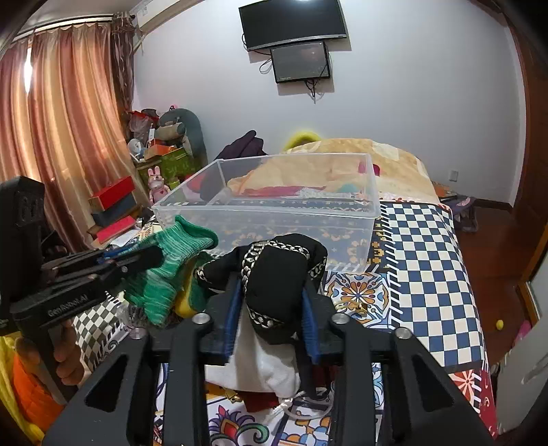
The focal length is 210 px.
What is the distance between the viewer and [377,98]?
3.806ft

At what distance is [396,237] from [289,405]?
0.213 m

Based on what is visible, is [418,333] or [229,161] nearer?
[418,333]

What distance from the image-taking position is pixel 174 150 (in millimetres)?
1552

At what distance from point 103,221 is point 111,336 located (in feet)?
3.420

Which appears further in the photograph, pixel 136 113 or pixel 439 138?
pixel 136 113

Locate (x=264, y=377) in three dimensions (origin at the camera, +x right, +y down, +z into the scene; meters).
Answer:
(-0.002, 0.088, 0.102)

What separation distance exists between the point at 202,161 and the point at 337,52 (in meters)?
1.496

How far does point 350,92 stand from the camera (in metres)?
1.209

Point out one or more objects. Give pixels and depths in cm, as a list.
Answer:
- white cloth (264, 364): 10.4 cm
- orange blanket (377, 161): 70.0 cm

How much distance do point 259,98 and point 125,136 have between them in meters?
1.350

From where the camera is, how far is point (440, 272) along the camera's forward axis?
0.540 feet

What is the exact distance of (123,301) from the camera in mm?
219

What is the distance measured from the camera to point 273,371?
0.334ft

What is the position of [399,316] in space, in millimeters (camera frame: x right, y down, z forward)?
(114, 77, 147)

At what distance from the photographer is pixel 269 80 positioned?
133.6 centimetres

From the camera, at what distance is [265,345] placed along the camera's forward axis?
0.110m

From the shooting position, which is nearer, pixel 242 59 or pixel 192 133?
pixel 242 59
